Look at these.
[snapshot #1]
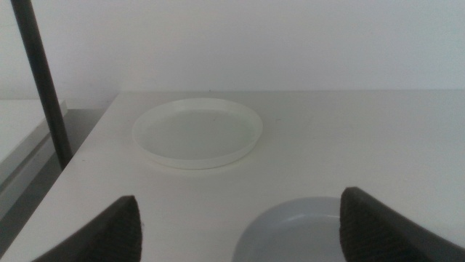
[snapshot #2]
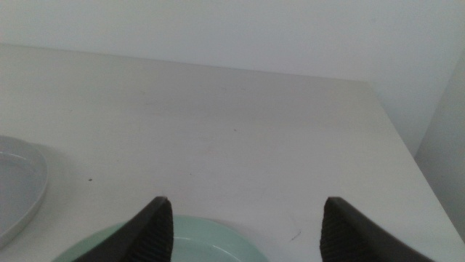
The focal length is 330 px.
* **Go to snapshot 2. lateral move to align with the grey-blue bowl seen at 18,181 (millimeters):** left by 224
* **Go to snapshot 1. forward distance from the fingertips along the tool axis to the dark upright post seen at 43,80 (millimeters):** 305
